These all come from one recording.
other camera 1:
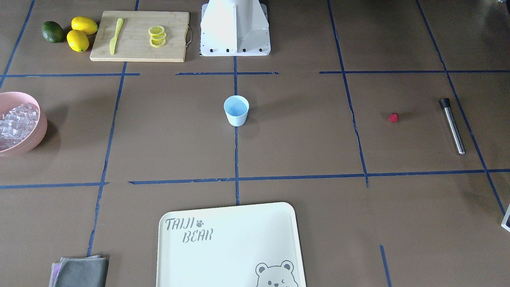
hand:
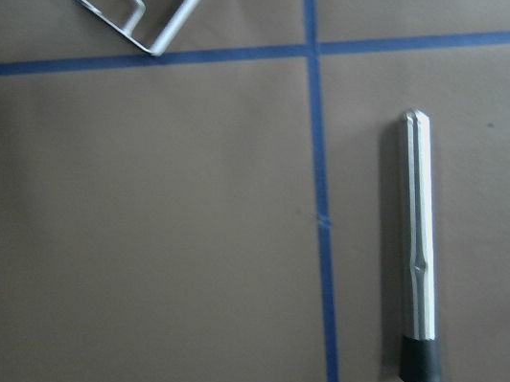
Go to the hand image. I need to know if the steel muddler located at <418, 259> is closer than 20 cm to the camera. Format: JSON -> {"result": false}
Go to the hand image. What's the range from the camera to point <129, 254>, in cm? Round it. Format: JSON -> {"result_cm": 37}
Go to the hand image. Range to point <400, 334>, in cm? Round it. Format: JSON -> {"result_cm": 35}
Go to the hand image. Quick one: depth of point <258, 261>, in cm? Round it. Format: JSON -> {"result_cm": 36}
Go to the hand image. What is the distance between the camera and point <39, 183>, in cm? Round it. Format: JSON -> {"result_cm": 37}
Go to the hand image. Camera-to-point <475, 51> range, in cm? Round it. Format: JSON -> {"result_cm": 34}
